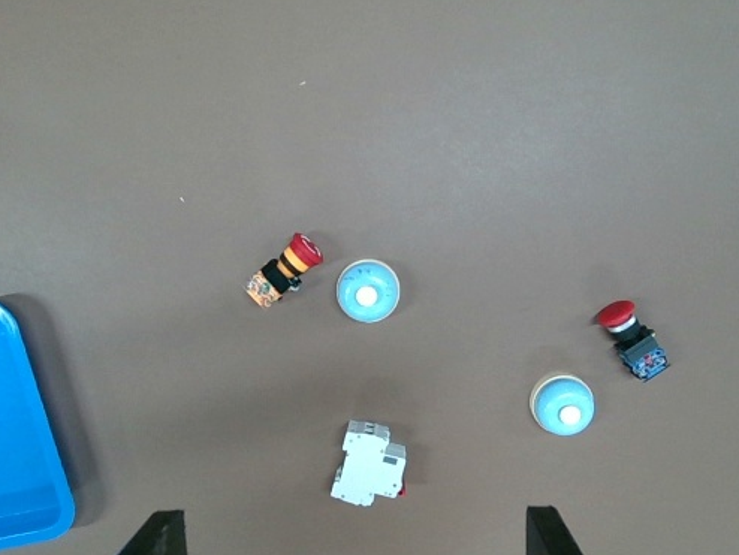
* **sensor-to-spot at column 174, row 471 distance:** 62.8cm
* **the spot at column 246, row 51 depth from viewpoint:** 57.6cm
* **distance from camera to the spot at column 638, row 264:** 57.4cm
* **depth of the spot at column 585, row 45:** 55.5cm
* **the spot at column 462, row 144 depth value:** 57.3cm
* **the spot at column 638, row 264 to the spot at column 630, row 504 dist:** 26.2cm
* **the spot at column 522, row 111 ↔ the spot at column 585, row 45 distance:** 8.4cm
